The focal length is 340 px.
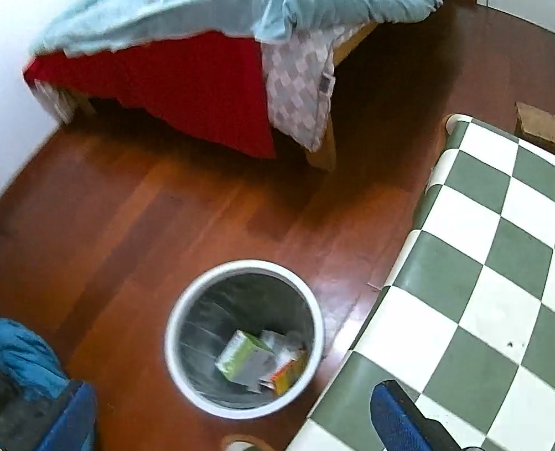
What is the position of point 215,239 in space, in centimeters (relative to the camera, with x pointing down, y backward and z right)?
(3.9, -93.2, -17.0)

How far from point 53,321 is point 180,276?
47.7 centimetres

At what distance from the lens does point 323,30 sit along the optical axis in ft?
2.040

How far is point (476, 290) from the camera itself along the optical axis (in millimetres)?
294

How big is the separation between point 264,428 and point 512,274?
573mm

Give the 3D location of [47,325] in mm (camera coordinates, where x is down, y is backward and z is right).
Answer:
(297, -885, -736)

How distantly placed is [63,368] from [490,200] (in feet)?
3.500

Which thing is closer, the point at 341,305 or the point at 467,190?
the point at 467,190

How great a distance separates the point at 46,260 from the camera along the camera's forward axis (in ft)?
3.451

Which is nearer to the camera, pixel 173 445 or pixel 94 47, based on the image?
pixel 173 445

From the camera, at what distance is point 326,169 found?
38.90 inches

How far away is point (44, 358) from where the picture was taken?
67.2 cm

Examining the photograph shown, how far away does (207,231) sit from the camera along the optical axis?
955mm

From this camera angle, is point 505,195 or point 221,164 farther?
point 221,164

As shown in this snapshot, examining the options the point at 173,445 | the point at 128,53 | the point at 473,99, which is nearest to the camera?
the point at 173,445

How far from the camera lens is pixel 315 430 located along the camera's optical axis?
251mm

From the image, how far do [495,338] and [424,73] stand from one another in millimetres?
1283

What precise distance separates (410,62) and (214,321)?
133.4 cm

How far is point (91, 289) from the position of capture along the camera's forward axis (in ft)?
3.045

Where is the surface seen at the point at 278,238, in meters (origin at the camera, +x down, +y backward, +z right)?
(0.034, -0.892, 0.003)

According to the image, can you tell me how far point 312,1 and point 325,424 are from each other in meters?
0.630

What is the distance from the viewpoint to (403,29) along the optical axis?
58.70 inches

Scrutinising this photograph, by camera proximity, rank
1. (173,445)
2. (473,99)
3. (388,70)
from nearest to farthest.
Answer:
(173,445) → (473,99) → (388,70)
